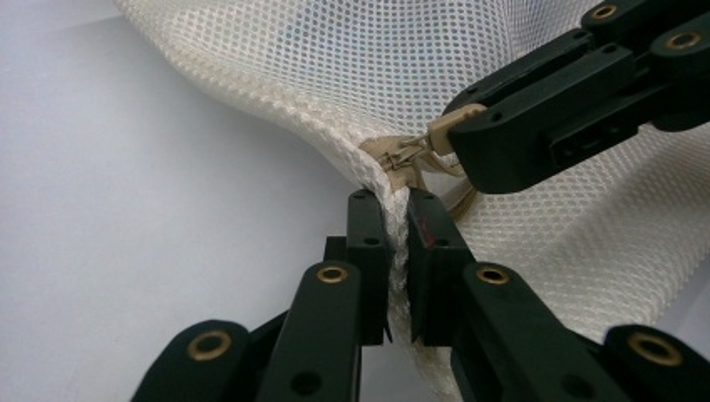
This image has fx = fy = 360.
The point at (163, 143) vs the point at (365, 287): is the first one farther from the camera?
Yes.

How far away from the viewer does the point at (151, 126) sit?
About 18.9 centimetres.

If you stretched a string from the point at (365, 287) straight to the point at (151, 126), how long would it be?
About 16.6 centimetres.

When you look at this photo, can you tell me which of the two, the point at (278, 47) or the point at (576, 218), is positioned farther away from the camera that took it?
The point at (278, 47).

What distance separates the point at (349, 153) from the point at (422, 183)?
About 2.2 centimetres.

Measure how far the point at (576, 218) and the point at (278, 47) are from each other.
About 14.5 centimetres.

